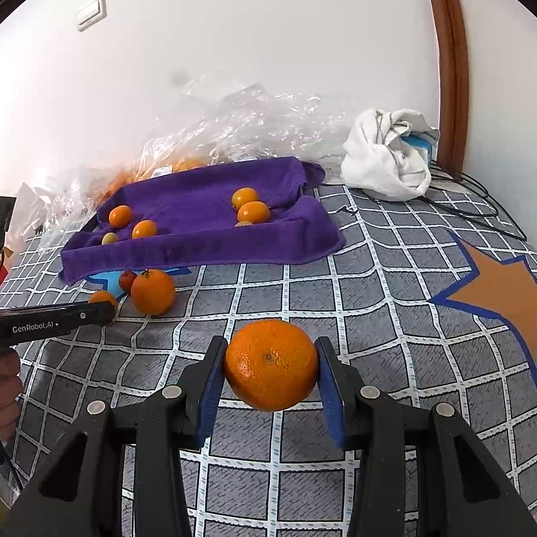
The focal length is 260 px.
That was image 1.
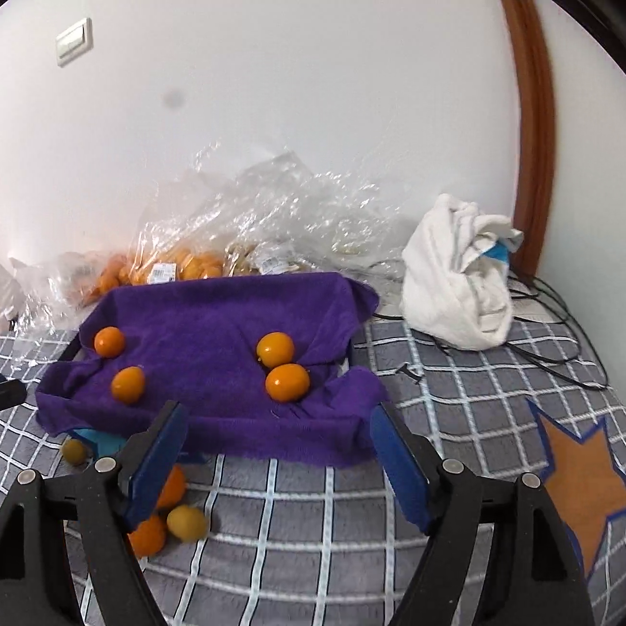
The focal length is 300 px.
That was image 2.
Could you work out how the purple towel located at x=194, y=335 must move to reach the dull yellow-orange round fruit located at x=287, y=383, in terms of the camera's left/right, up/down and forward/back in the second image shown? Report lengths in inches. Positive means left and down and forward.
(-4.2, +1.4, -3.9)
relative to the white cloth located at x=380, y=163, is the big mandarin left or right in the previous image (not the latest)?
left
